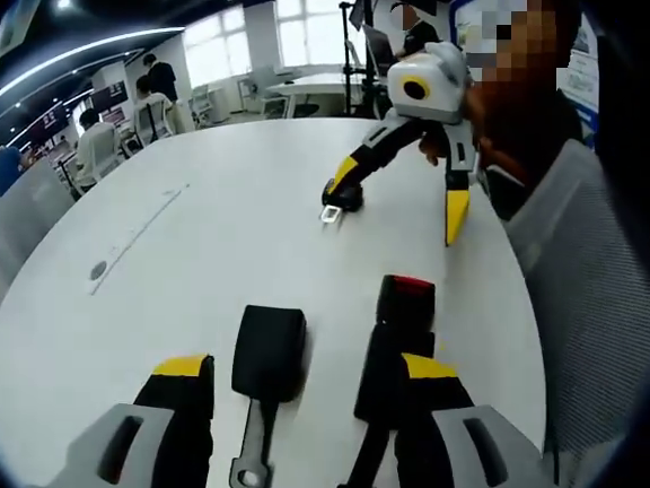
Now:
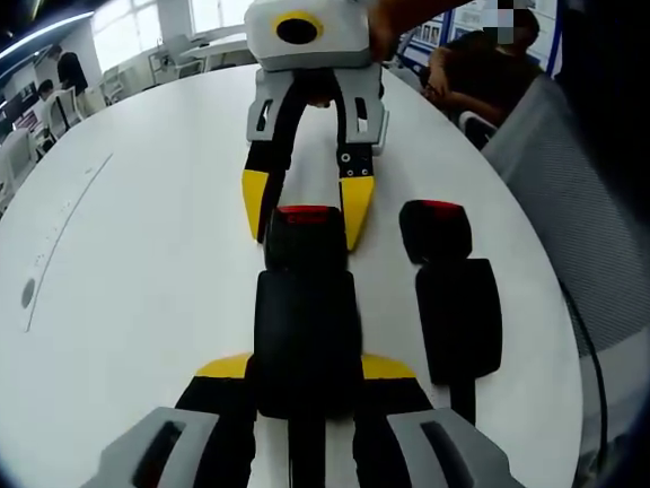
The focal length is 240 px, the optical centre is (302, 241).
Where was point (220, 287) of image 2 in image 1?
[241, 304]
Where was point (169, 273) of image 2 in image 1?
[211, 287]
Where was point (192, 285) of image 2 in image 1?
[224, 298]
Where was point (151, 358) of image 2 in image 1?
[182, 336]
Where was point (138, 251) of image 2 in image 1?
[194, 266]
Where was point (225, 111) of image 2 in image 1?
[286, 167]
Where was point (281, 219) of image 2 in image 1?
moved
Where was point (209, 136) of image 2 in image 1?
[267, 188]
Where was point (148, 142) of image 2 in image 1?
[220, 182]
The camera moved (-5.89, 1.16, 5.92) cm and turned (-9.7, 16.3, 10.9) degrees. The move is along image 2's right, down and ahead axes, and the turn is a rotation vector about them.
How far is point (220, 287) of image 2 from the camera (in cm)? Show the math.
Match in image 1: (241, 304)
Lens distortion: small
With the camera's turn undone = (241, 304) rotated by (9.7, -16.3, -10.9) degrees = (175, 285)
Shift in x = 175 - 220 = -45 px
Pixels from centre = 175 - 302 = -127 px
Depth = (focal length * move right - pixels from centre * move ahead) / shift = (240 * (-5.89) - (-127) * 5.92) / (-45) = (-1413.6 - (-751.84)) / (-45) = -661.76 / (-45) = 14.7 cm
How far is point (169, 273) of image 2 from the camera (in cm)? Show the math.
Match in image 1: (211, 287)
Lens distortion: too large to triangulate
Depth: about 15.6 cm
